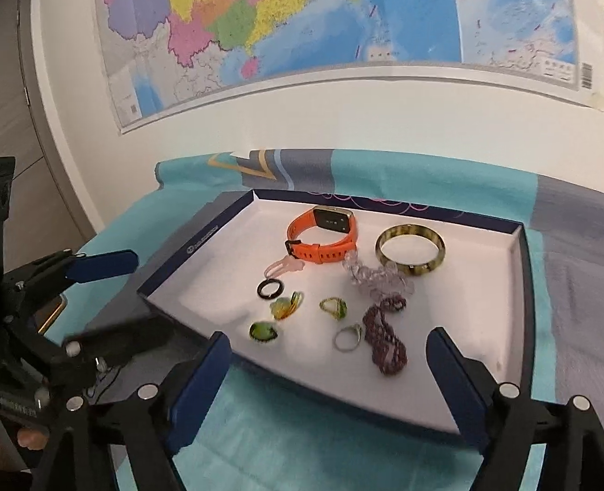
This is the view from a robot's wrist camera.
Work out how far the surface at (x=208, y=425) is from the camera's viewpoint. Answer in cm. About 15.2 cm
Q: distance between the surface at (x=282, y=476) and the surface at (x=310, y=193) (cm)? About 26.0 cm
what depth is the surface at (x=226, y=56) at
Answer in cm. About 35.2 cm
